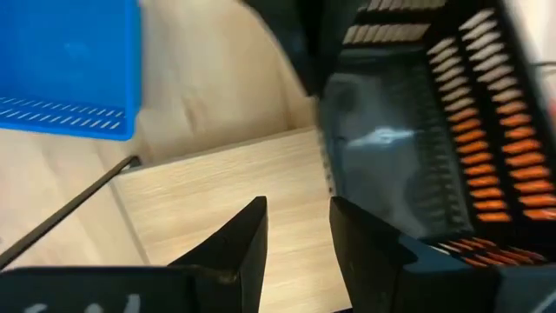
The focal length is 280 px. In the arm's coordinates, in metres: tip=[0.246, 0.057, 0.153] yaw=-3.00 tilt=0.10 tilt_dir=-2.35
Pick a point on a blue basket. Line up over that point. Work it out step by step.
Blue basket: at (70, 39)
Spot straight below the gripper: (278, 135)
Offset right in the image ~ -0.167 m
Offset up in the image ~ 0.075 m
Image right, in the arm's axes = (cos(yaw), sin(yaw)) = (cos(-3.00), sin(-3.00)) = (-0.990, -0.141)
Image up, in the arm's axes = (-sin(yaw), cos(yaw)) = (0.141, -0.990)
Move = offset right * image right + offset up * image up = -0.167 * (-0.990, -0.141) + 0.075 * (0.141, -0.990) = (0.176, -0.051) m
Target = tip + move = (0.246, 0.057) + (0.176, -0.051) = (0.422, 0.006) m
Length of the move = sqrt(0.176**2 + (-0.051)**2) = 0.183 m
Lined up to begin with (within 0.02 m)? 0.183 >= 0.02, so no
